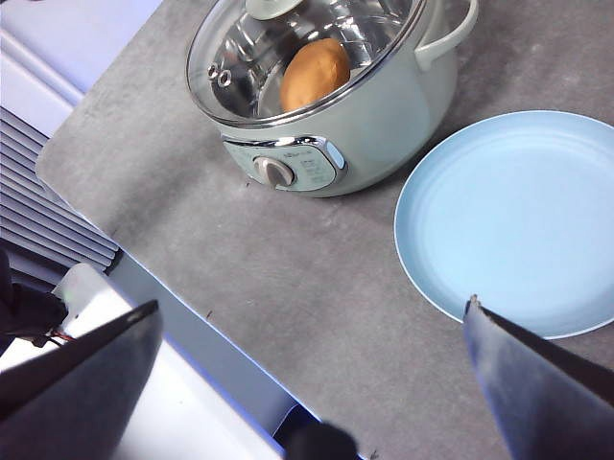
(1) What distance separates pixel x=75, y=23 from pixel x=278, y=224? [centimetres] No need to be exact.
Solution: 115
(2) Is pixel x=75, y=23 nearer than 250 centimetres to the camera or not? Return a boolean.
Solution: True
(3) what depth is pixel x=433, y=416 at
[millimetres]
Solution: 330
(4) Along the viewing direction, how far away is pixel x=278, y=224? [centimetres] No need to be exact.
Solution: 47
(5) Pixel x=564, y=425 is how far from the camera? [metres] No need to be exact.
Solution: 0.09
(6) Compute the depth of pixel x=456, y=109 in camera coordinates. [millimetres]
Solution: 444
